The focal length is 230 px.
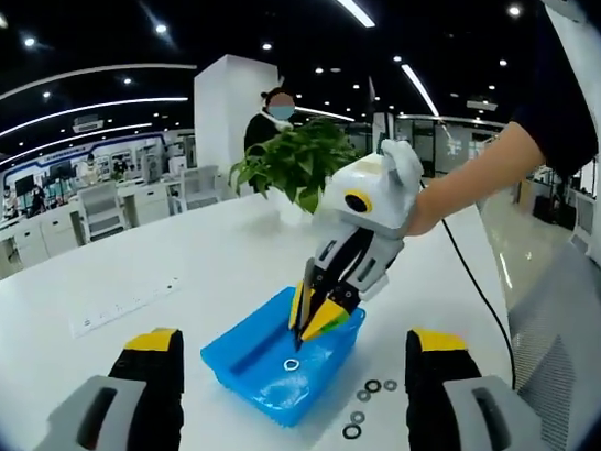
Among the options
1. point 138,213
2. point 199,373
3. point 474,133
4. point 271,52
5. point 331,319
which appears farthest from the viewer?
point 474,133

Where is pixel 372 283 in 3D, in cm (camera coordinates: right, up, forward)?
(6.5, -5.2, 19.8)

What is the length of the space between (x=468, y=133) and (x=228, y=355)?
6.411 meters

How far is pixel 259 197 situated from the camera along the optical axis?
3.993 feet

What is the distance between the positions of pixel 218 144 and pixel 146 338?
350.3cm

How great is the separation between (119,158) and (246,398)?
6.159 m

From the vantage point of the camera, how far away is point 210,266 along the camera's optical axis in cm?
49.9

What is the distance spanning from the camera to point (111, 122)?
12.754 feet

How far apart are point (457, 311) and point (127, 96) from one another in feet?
18.377

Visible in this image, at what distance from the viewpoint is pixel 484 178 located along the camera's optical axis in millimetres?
202

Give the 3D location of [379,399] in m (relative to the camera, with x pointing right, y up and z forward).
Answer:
(0.087, -0.187, 0.187)

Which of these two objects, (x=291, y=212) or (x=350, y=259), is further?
(x=291, y=212)

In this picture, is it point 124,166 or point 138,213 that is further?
point 124,166

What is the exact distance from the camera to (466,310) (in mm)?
299

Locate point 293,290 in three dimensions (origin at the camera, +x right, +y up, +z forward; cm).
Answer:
(-1.0, -9.5, 32.7)

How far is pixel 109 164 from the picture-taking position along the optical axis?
401.3cm

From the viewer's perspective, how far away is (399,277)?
0.426 m

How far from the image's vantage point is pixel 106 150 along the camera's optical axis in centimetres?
392.0

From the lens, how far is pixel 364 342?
0.907ft

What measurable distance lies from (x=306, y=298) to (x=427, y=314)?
0.232 metres

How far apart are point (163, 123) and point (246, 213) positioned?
18.729ft

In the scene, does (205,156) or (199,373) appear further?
(205,156)

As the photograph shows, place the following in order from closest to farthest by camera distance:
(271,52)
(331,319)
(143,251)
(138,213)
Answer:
(331,319)
(143,251)
(138,213)
(271,52)
